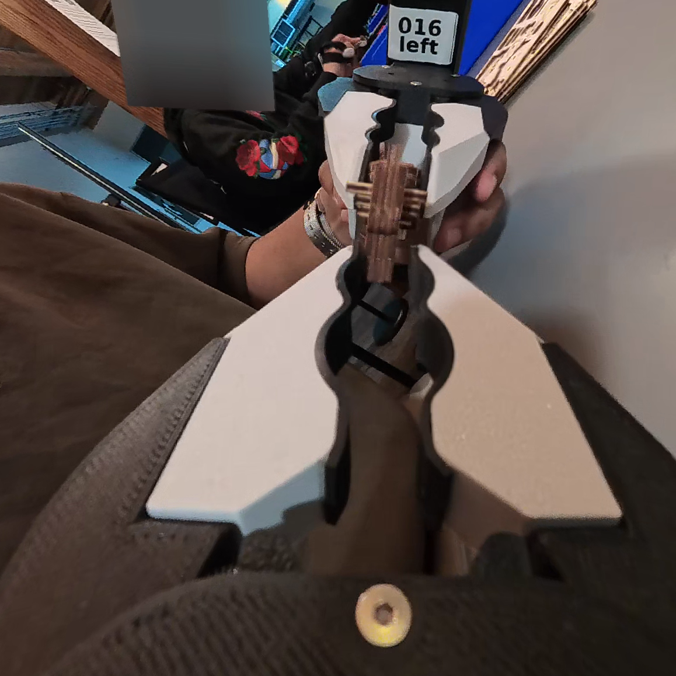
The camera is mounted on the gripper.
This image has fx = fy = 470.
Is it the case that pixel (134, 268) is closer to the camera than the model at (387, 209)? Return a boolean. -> false
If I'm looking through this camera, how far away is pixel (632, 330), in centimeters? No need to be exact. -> 16 centimeters
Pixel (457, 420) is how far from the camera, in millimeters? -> 77 millimeters
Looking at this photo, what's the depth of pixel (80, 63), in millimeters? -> 1752 millimeters
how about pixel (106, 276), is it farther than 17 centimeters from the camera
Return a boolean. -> true
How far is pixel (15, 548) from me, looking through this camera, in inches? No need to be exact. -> 9 inches
